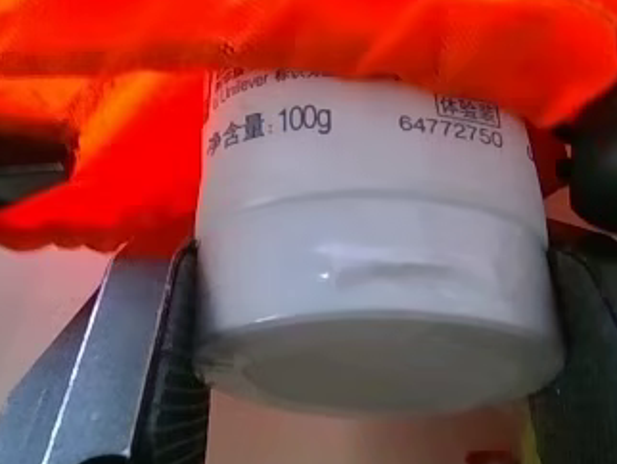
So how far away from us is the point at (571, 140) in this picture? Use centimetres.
around 8.8 centimetres
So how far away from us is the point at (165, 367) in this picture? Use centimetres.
around 6.7 centimetres
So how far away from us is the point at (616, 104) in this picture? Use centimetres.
around 8.4 centimetres
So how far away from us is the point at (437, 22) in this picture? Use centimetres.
around 7.6 centimetres
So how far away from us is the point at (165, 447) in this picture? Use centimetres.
around 6.6 centimetres
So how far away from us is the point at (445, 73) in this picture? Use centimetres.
around 7.8 centimetres
